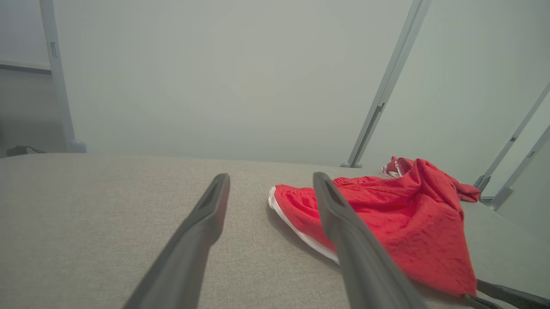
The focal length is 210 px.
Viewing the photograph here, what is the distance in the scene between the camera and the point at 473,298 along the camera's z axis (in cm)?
22.3

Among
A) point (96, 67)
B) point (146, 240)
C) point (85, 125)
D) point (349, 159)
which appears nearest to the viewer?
point (146, 240)

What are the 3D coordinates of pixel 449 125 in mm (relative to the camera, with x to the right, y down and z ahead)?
(804, -185, 947)

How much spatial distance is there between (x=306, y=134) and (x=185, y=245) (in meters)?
0.752

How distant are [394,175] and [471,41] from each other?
69.4cm

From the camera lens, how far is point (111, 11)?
48.5cm

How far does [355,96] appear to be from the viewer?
30.00 inches

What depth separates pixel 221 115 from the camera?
2.233 ft

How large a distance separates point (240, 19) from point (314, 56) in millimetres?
244

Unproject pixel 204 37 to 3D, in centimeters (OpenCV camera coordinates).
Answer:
(-19.0, -34.5, 56.2)

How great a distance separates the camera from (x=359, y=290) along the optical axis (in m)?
0.058

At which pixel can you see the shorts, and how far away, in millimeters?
(386, 215), 247 millimeters

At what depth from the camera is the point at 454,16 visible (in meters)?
0.693

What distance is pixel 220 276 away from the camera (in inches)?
8.12

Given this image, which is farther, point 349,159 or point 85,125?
point 349,159

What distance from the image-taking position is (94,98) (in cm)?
56.7

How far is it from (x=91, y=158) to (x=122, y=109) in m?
0.317

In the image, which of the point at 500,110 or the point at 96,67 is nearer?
the point at 96,67
